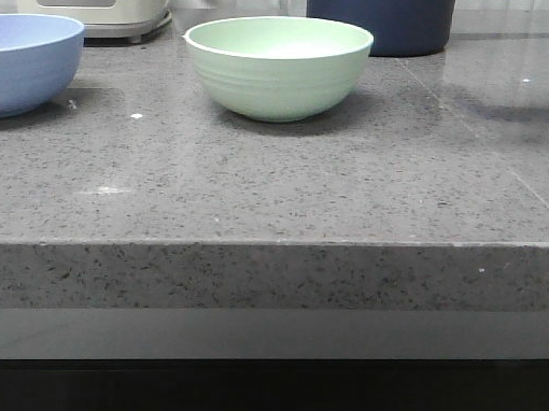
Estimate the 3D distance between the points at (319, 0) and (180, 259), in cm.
39.4
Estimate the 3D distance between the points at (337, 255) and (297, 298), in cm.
3.0
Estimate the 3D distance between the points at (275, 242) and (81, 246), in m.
0.089
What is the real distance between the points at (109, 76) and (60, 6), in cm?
8.7
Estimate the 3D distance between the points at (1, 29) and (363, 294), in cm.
36.9
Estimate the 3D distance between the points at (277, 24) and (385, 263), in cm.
25.6
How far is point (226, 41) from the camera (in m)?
0.436
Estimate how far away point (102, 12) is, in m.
0.561
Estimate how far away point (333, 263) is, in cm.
24.7
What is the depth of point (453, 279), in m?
0.250
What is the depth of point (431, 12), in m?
0.539
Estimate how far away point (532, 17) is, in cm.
83.1
